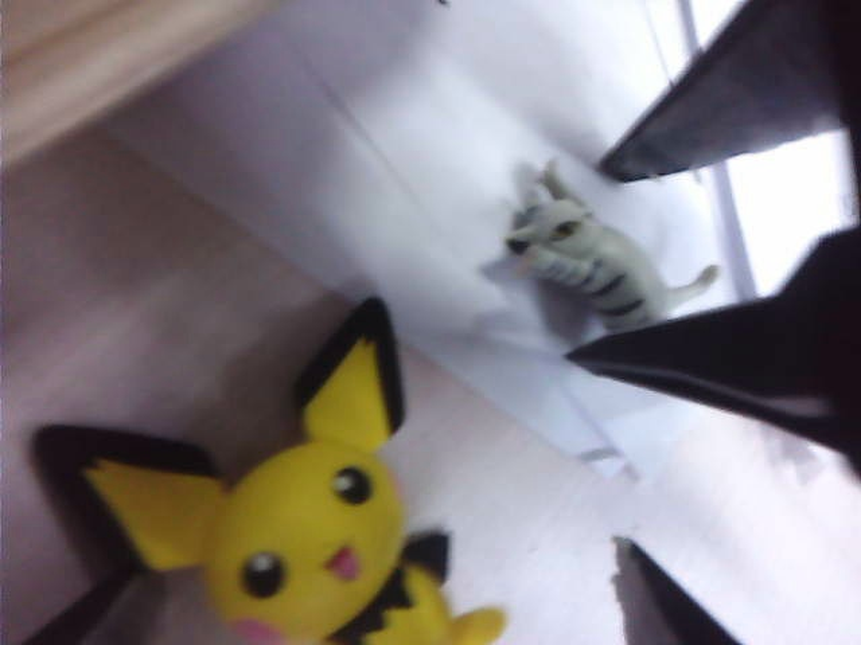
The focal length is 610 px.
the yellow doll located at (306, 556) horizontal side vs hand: left
